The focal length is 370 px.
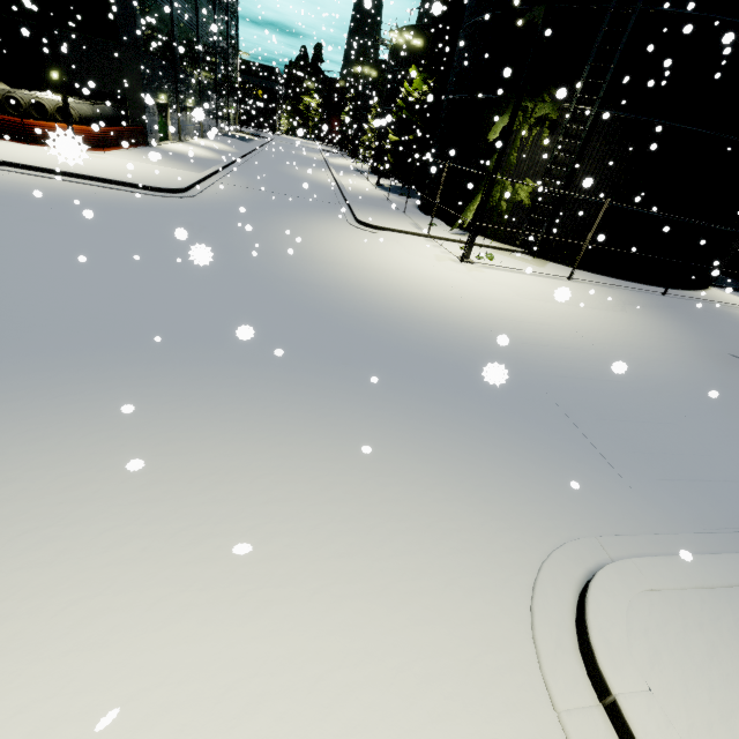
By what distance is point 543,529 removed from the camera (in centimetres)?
442

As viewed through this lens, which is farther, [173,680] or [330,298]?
[330,298]

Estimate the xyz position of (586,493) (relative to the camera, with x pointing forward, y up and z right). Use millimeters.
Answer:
(5074, -1705, 2973)

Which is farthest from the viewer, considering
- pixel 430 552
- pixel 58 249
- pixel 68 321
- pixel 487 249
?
pixel 487 249

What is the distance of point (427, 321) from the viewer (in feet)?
29.9

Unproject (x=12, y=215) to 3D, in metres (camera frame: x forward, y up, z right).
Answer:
(9.73, 4.06, -9.41)

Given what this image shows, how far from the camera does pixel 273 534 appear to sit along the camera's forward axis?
372 centimetres

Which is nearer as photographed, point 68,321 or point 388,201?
point 68,321

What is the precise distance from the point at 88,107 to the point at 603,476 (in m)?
28.6

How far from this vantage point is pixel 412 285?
11.2 m

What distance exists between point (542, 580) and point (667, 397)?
664 centimetres

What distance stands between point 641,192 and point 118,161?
77.8 ft

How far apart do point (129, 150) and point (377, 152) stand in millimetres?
25573

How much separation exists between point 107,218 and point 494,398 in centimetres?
1203

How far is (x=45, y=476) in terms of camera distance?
3.77 meters

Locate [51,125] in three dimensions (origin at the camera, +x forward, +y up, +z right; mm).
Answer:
(17078, 11288, -14703)

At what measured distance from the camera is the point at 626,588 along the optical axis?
365 cm

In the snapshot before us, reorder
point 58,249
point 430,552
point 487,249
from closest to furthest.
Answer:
point 430,552 < point 58,249 < point 487,249

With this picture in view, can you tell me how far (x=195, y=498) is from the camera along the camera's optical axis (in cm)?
390

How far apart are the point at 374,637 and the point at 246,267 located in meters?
9.01

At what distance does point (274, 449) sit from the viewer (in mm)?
4652

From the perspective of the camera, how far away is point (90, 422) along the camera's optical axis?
14.6 feet

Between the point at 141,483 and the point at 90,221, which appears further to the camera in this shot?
the point at 90,221
